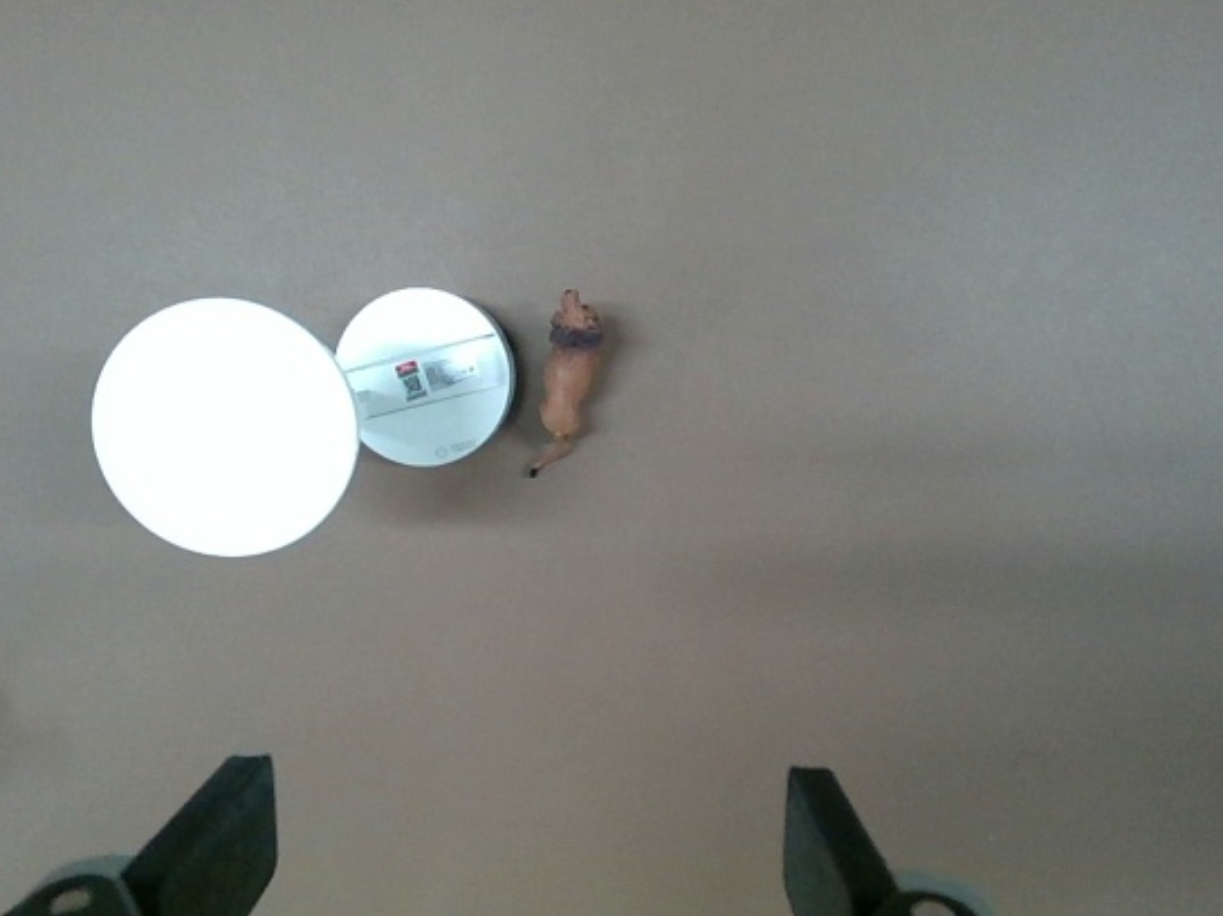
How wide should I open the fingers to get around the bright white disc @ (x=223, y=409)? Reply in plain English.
114 mm
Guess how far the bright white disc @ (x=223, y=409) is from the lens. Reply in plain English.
388 mm, roughly.
